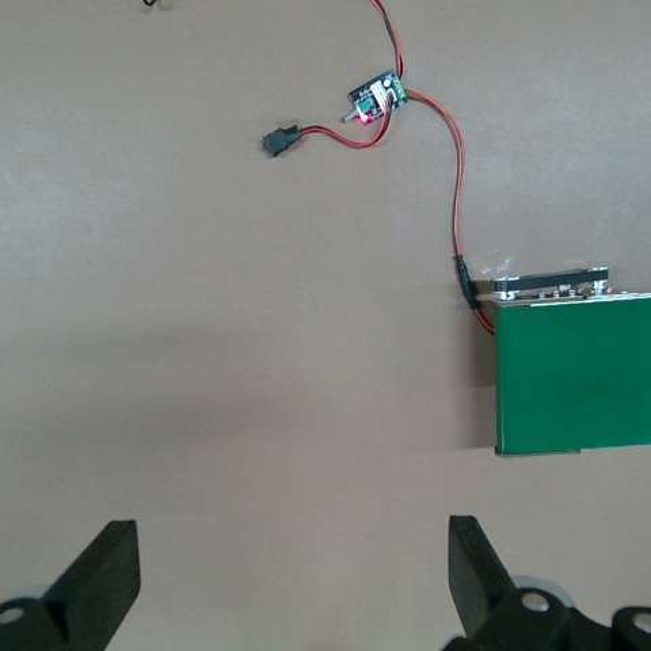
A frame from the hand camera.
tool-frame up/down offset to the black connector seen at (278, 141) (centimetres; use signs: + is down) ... -21.9
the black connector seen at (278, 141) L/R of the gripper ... left
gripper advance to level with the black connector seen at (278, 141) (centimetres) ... 37.8
